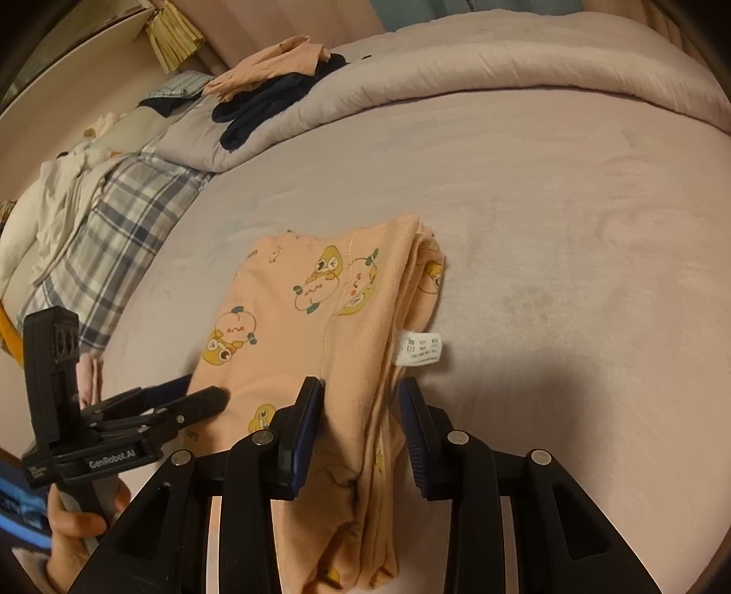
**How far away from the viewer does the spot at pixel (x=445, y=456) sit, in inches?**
2.7 in

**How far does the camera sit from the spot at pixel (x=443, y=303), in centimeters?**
12.6 cm

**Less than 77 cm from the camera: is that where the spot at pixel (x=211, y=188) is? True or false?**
True

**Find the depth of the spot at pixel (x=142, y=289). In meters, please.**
0.376 m

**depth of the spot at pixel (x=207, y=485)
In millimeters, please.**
57 mm

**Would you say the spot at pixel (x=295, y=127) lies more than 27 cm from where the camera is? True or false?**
True

